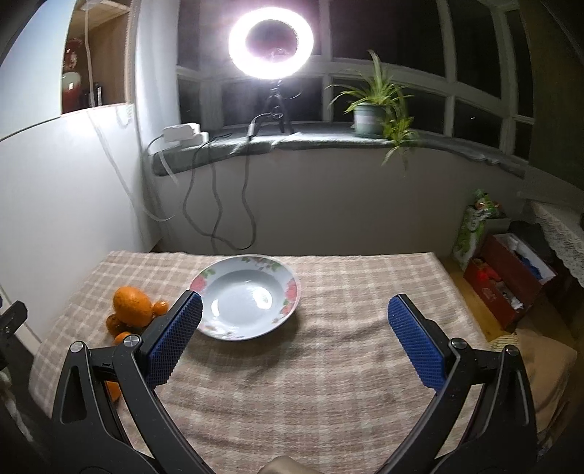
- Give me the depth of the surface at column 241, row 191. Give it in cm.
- About 66.9 cm.
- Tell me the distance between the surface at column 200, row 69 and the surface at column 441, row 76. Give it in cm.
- About 159.6 cm.
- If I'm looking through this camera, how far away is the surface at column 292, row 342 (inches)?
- About 10.9 in.
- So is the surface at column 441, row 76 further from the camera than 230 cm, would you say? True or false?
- False.
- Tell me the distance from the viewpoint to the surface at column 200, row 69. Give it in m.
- About 1.030 m.
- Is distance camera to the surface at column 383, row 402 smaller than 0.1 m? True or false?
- False.
